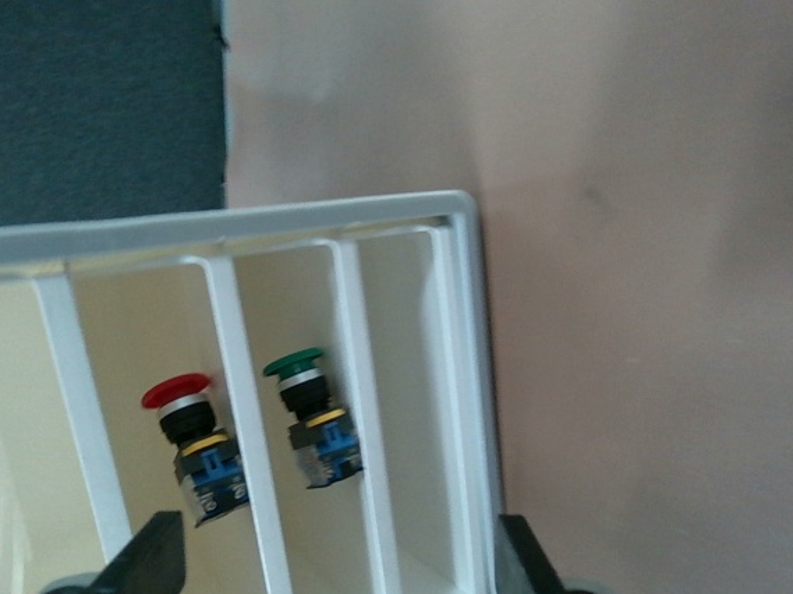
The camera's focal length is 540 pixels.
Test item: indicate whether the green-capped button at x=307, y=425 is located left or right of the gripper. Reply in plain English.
It's left for the green-capped button at x=307, y=425.

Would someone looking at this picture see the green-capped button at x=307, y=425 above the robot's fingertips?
Yes.

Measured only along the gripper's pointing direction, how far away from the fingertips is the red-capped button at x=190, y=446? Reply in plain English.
About 125 millimeters, forward only.

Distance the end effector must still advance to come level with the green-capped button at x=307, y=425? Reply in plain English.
Something like 139 millimeters.

